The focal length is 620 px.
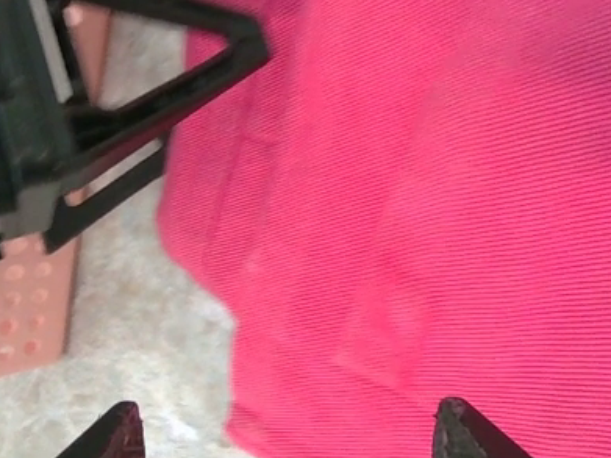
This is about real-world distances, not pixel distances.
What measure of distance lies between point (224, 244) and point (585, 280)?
0.121m

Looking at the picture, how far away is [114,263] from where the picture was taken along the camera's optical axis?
31.7 cm

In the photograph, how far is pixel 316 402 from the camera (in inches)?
7.96

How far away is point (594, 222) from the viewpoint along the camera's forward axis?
0.152 metres

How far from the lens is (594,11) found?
149 mm

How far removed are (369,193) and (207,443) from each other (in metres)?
0.149

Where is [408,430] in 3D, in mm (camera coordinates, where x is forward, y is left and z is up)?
(183, -30, -59)

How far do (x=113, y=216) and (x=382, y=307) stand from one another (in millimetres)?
181

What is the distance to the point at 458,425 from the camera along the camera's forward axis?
83 mm

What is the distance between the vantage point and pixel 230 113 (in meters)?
0.218

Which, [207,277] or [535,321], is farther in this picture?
[207,277]

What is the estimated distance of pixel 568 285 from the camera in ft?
0.512

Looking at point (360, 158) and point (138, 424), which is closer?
point (138, 424)

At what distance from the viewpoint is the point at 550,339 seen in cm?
15.8

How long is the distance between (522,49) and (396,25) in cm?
3.8

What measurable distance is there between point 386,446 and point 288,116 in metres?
0.108

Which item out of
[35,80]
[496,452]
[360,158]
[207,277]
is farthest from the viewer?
[207,277]

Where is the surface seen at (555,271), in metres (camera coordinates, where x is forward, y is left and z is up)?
(0.158, -0.063, -0.011)

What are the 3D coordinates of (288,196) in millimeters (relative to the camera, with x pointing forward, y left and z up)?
(206, 6, 11)

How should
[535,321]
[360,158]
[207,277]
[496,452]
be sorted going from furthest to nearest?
[207,277]
[360,158]
[535,321]
[496,452]

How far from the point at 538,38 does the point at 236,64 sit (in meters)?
0.082

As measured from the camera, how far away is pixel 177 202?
0.238m

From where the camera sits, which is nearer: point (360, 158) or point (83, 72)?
point (83, 72)
